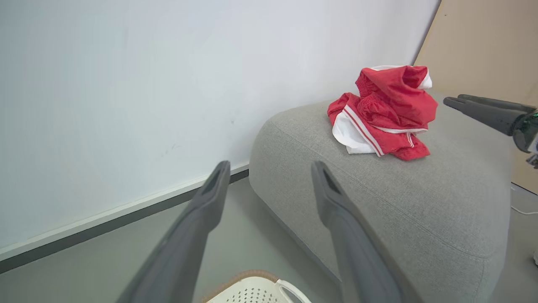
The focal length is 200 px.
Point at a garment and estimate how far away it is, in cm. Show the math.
Location: (380, 119)
Opposite edges: (332, 103), (434, 115)
Size in pixels = √((434 - 332)² + (115 - 103)²) = 103 px
Physical size ≈ 20.8 cm
Distance = focal length · physical size / size in pixels = 200 · 20.8 / 103 = 40.4 cm
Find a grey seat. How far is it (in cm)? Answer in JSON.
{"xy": [432, 200], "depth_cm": 33.5}
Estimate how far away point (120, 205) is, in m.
0.528
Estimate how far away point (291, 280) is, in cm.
51.8
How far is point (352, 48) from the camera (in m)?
0.817
